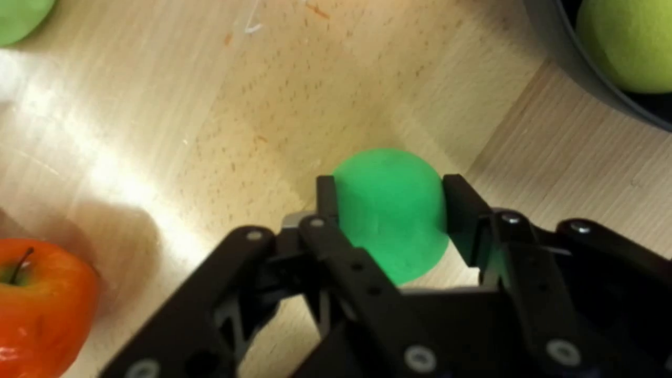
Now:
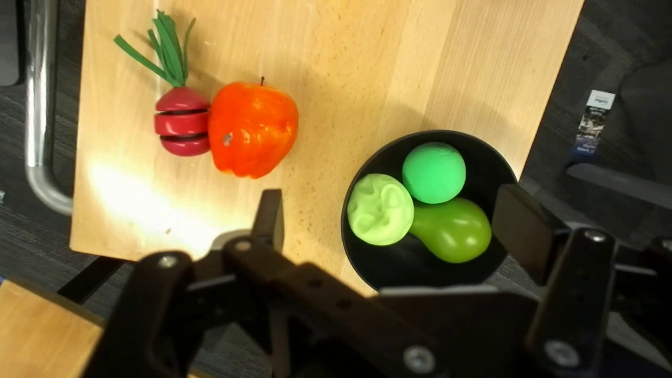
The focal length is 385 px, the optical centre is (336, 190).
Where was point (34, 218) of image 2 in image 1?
out of view
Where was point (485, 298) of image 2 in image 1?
on the gripper
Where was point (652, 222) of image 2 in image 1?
out of view
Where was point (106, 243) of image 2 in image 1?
out of view
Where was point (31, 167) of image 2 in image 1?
out of view
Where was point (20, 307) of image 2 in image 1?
out of view
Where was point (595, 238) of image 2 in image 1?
on the gripper
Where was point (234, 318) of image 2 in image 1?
on the gripper
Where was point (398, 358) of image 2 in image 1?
on the gripper
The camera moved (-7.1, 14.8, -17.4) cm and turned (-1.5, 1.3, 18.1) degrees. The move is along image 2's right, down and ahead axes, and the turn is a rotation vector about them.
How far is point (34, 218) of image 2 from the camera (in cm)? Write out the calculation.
Same point in image 1: out of view, so can't triangulate
Depth by eye ≈ 124.0 cm
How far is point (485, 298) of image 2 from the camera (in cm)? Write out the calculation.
Same point in image 1: it moves with the camera, so can't triangulate
Depth by eye ≈ 9.0 cm
